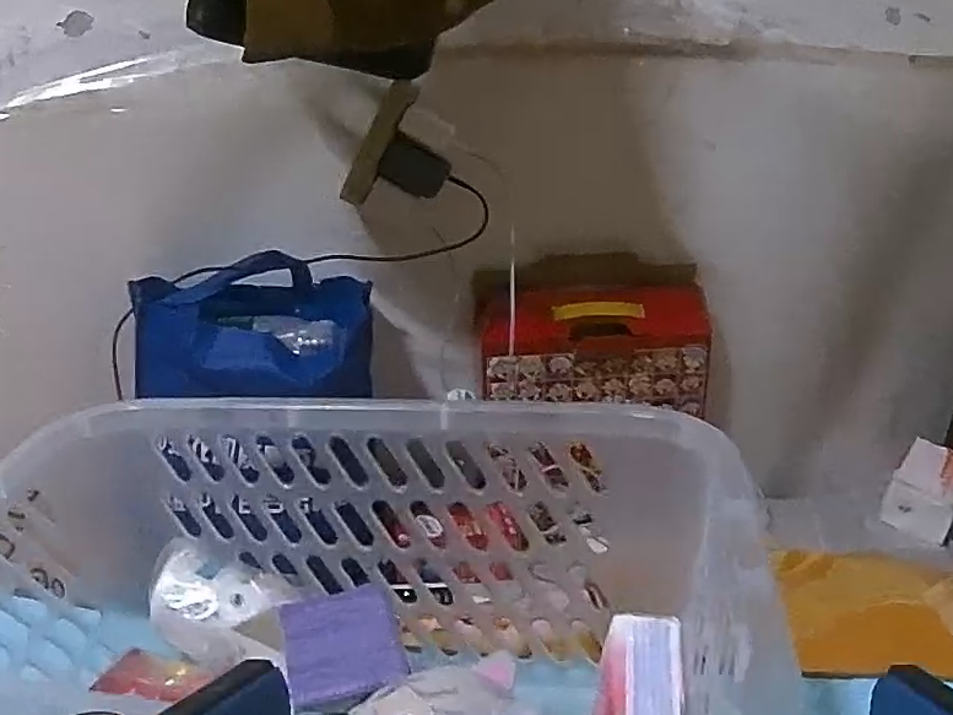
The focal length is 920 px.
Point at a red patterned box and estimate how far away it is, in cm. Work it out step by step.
Position in the image: (594, 345)
Opposite edges: (474, 320), (712, 339)
Span in pixels = sqrt((712 - 474)^2 + (339 - 320)^2) = 239 px
True span: about 26.8 cm
Depth = focal length * true span / span in pixels = 920 * 26.8 / 239 = 103.2 cm
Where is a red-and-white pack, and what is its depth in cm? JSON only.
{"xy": [643, 677], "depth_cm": 30.2}
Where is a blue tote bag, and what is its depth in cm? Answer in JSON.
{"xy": [249, 341], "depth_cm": 83.3}
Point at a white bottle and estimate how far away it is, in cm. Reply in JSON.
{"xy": [200, 599], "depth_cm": 34.5}
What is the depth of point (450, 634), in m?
0.385
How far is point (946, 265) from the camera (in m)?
1.109
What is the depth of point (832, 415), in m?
1.174
